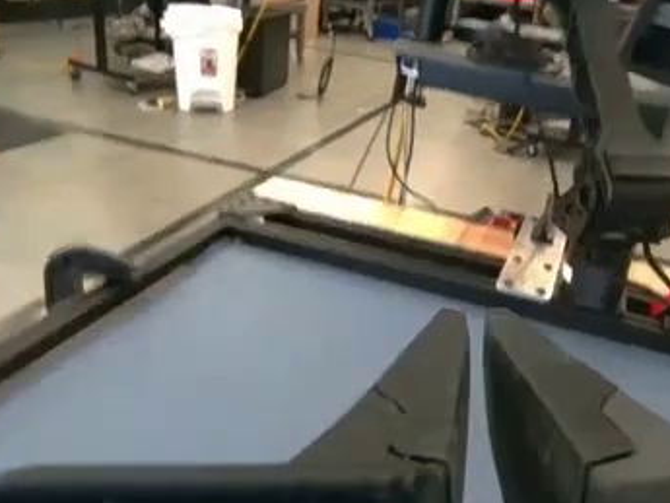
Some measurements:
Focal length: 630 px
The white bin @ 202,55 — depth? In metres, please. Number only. 3.86
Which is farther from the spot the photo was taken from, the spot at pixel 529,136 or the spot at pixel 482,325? spot at pixel 529,136
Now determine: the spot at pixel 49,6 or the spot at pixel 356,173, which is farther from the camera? spot at pixel 49,6
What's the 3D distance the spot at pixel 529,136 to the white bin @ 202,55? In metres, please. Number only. 2.02
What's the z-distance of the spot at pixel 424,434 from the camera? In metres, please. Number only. 0.06
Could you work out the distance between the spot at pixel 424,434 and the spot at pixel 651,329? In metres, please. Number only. 0.52
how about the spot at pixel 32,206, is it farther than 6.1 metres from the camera no
